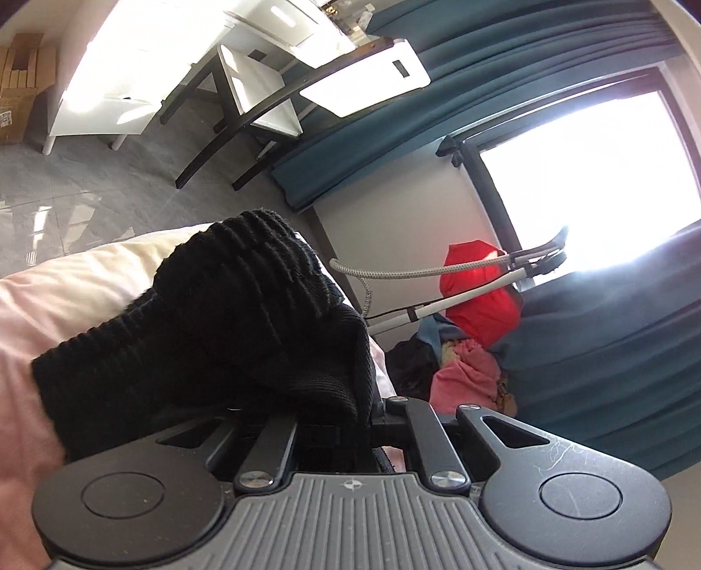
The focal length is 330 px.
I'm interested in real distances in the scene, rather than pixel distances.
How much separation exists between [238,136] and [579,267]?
1835 millimetres

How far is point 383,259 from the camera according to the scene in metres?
1.667

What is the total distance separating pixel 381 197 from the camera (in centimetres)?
163.3

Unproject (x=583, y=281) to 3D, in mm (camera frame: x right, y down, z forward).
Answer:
(1001, -35, 1161)

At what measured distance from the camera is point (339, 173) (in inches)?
62.32

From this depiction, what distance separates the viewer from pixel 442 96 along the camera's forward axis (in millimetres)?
1359

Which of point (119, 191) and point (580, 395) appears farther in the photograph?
point (580, 395)

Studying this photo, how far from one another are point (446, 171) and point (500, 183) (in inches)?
10.86

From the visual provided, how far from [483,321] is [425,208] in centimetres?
66.9

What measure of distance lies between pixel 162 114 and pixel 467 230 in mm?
1521

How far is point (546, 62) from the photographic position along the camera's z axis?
3.622ft

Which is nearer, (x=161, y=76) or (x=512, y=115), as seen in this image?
(x=161, y=76)

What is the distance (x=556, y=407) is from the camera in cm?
127.6

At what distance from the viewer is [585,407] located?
1219mm

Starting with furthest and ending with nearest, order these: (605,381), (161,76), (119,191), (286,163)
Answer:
1. (286,163)
2. (605,381)
3. (119,191)
4. (161,76)

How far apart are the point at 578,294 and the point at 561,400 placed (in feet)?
1.689

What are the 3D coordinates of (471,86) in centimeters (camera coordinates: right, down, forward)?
(57.2, -96.2, 129.7)

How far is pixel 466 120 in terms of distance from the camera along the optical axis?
133.5 cm

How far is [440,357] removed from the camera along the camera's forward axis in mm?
1259

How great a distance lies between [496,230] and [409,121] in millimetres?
660

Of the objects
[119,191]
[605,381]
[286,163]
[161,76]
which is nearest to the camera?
[161,76]

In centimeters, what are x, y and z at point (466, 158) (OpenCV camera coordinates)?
(56.0, -62.3, 145.7)
